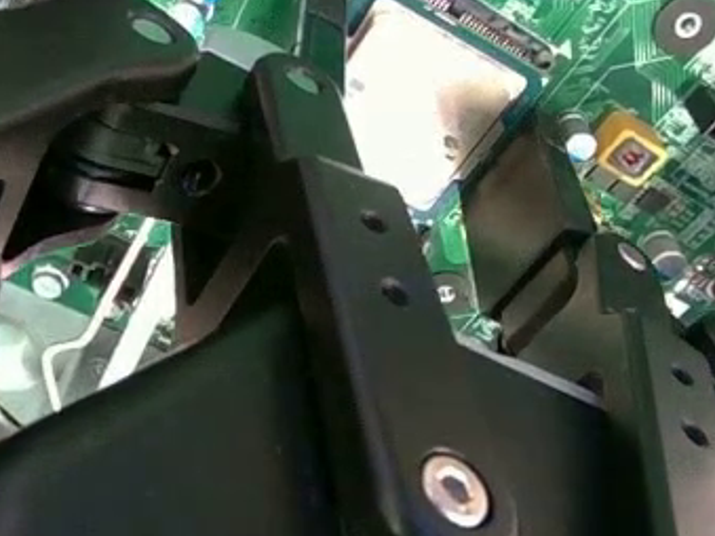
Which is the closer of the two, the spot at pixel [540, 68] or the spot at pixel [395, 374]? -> The spot at pixel [395, 374]
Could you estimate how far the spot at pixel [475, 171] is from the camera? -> 0.160m
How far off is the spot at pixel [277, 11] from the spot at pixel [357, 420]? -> 0.099m
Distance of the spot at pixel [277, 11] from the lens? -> 0.148m
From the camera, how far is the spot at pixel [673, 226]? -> 0.177m
